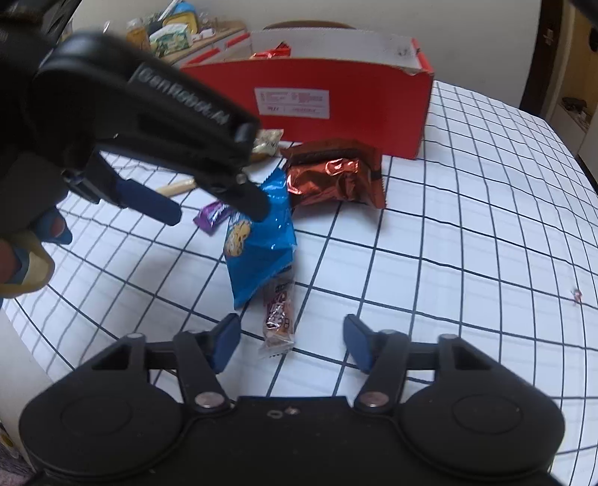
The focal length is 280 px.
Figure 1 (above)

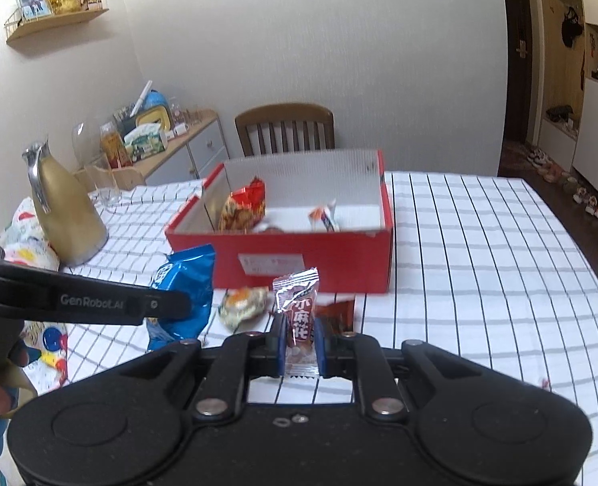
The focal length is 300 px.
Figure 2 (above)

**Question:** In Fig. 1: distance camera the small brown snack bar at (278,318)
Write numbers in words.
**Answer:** Seventeen centimetres.

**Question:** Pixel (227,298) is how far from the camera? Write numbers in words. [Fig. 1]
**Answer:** Twenty centimetres.

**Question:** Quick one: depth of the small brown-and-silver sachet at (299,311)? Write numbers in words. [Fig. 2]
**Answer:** Thirteen centimetres.

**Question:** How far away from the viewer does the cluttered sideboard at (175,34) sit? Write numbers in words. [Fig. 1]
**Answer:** Sixty-six centimetres.

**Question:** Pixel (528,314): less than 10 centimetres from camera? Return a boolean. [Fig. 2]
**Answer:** False

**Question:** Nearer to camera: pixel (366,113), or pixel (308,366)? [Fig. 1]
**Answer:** Pixel (308,366).

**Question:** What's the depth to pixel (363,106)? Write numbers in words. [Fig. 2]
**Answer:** One hundred eleven centimetres.

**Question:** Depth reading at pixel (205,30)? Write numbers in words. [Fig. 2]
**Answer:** Ninety-six centimetres.

